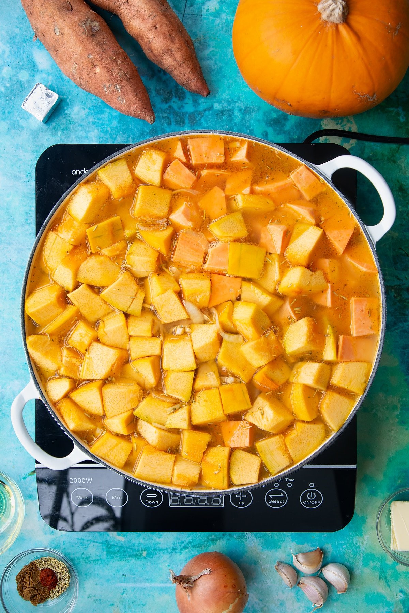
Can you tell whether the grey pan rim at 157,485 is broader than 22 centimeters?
Yes

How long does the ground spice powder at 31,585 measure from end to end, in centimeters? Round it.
Probably 4 centimeters.

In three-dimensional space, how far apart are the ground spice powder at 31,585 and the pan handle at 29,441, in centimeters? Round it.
Approximately 17 centimeters.

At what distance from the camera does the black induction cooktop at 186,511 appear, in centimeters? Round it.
It's about 56 centimeters away.

